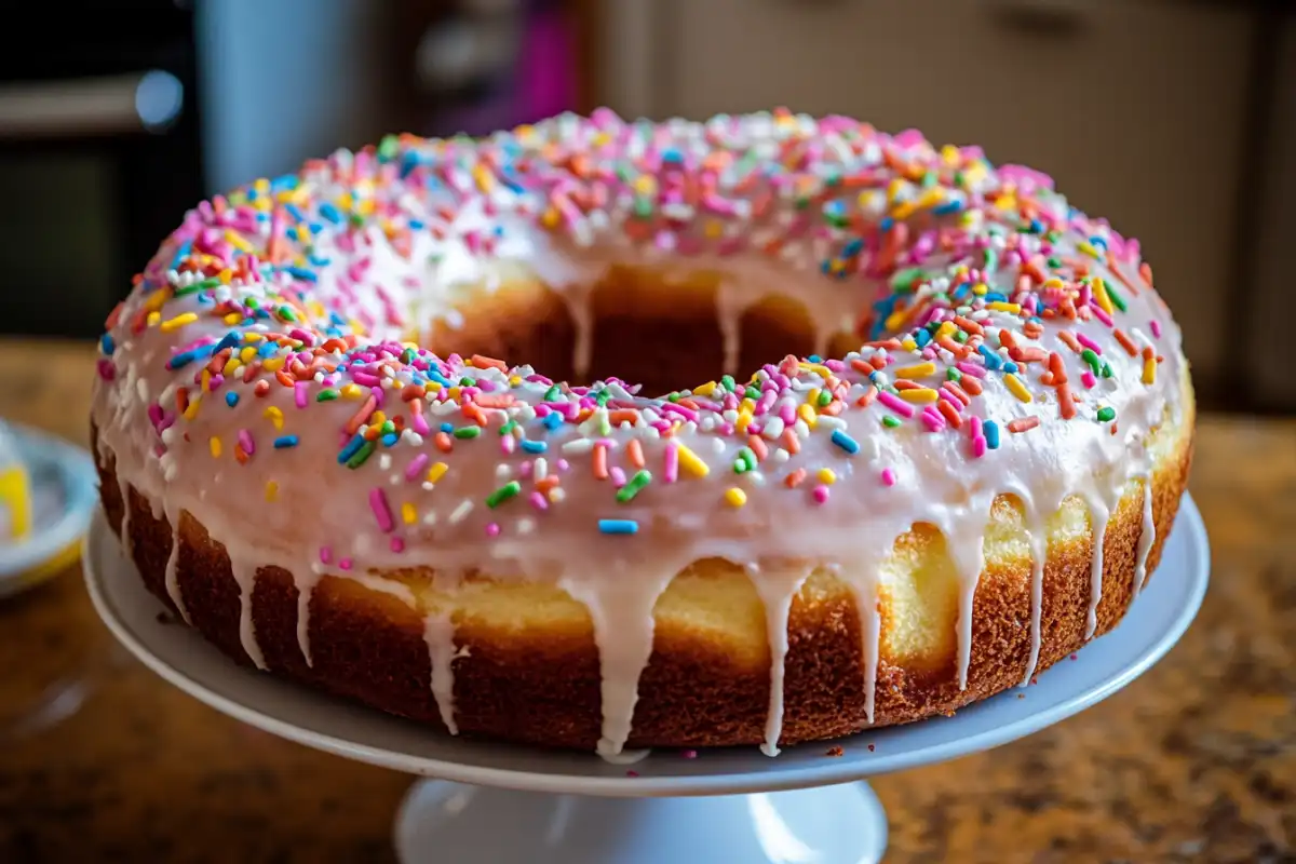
Q: How far does the donut-shaped cake at pixel 644,430 extend at its longest (inches)?
A: 9.8
Q: Tell me how far into the scene the donut-shaped cake at pixel 644,430 sits, measured from the camera. (Unit: inches)
A: 19.5
